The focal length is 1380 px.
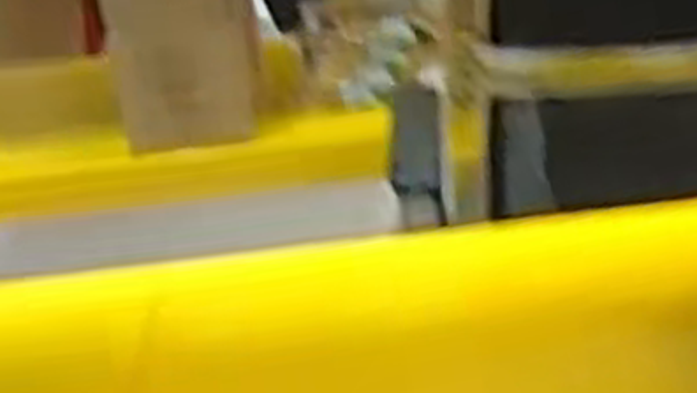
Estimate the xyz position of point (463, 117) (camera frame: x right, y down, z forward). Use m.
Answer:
(0.072, -0.050, 0.861)

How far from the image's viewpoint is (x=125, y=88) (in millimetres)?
1605

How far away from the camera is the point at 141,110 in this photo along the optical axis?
1.608 metres

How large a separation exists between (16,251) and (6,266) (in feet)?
0.087

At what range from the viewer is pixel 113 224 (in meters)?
2.085

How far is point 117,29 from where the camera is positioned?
5.187ft

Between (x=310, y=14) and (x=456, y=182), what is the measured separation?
0.883 metres

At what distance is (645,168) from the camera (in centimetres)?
104.5

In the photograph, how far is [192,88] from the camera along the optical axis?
161.5cm

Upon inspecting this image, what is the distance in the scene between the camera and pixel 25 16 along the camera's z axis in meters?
2.081

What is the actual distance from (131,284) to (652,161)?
54.6cm

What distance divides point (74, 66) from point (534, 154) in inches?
40.75

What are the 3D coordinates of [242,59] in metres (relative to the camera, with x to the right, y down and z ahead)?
(-0.126, -0.163, 1.647)

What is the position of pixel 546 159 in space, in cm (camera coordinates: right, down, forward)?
(16.3, -3.0, 112.9)

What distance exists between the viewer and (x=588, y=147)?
1.085 m

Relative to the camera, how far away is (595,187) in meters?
1.086
